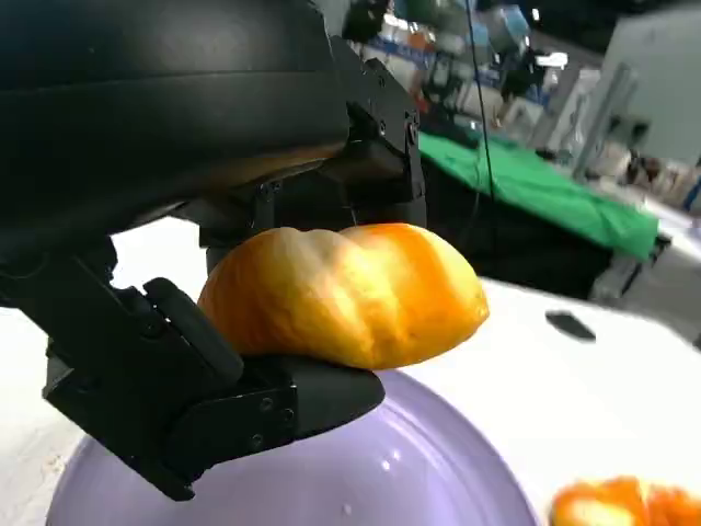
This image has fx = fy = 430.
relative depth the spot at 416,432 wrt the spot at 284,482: 0.043m
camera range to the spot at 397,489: 0.215m
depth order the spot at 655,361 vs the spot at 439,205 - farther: the spot at 439,205
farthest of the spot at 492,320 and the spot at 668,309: the spot at 668,309
